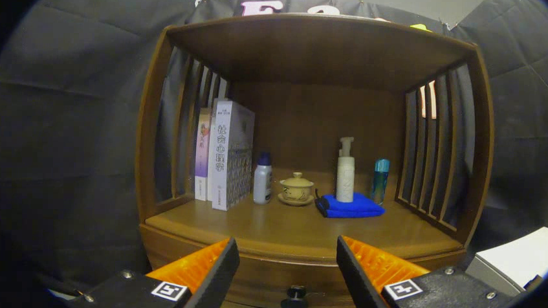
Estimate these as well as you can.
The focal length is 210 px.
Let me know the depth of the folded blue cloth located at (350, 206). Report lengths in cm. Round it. 42
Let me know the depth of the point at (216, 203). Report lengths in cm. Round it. 41
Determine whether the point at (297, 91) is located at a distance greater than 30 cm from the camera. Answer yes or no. yes
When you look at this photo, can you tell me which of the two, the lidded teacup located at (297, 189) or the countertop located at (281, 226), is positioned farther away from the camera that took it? lidded teacup
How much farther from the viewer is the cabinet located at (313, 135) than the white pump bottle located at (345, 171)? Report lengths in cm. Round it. 9
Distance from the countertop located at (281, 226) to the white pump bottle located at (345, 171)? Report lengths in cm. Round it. 22
